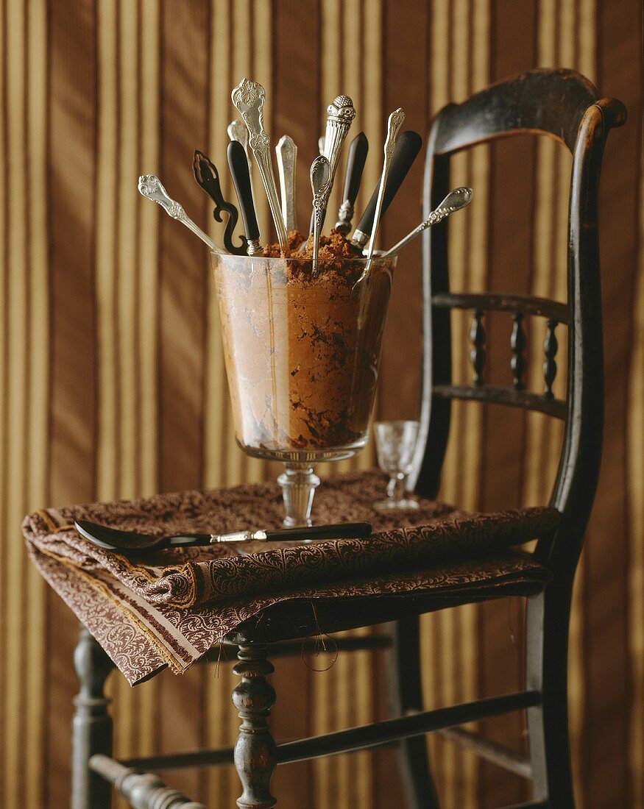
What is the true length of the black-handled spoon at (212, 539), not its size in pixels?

23.0 cm

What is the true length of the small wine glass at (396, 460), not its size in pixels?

8.6 cm

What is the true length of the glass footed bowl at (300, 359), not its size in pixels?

22.3 cm

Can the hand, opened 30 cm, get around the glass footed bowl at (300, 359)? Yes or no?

yes

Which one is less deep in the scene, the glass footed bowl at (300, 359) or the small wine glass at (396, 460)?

the glass footed bowl

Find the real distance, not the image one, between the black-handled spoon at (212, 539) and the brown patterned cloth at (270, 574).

8.9 cm

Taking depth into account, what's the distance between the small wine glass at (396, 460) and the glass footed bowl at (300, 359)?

25.3 cm

